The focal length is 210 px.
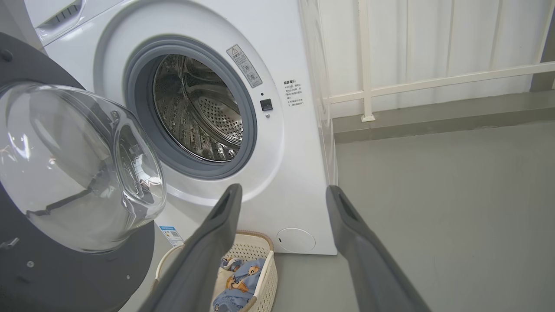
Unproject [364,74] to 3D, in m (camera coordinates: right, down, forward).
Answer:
(0.441, -0.399, 1.051)

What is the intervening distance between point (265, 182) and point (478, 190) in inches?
26.91

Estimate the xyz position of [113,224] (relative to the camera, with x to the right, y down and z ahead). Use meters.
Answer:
(-0.233, 0.100, 0.305)

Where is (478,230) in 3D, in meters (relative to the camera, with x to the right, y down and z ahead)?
(0.533, 0.196, 0.542)

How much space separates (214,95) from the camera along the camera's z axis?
0.757 m

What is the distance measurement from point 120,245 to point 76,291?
95 millimetres

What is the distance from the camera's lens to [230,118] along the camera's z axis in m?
0.810

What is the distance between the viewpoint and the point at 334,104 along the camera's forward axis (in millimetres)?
1200

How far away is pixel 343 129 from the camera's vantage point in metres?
1.138

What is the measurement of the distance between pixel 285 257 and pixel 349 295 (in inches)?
7.99

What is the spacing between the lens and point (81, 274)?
25.9cm

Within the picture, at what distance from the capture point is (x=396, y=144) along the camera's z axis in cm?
103.0

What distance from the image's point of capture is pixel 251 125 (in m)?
0.448

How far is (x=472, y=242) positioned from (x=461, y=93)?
2.954 feet

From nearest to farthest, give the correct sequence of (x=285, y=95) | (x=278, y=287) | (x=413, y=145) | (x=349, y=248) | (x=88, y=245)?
(x=349, y=248) → (x=88, y=245) → (x=285, y=95) → (x=278, y=287) → (x=413, y=145)

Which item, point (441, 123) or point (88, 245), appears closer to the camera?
point (88, 245)

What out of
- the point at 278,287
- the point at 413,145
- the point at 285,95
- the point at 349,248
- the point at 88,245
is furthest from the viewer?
the point at 413,145

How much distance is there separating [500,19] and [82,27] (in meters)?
1.399

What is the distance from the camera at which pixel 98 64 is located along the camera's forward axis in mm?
454

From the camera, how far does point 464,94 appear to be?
3.509ft

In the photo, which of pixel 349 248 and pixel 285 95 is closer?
pixel 349 248

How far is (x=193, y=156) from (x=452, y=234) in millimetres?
737

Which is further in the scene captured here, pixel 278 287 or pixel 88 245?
pixel 278 287
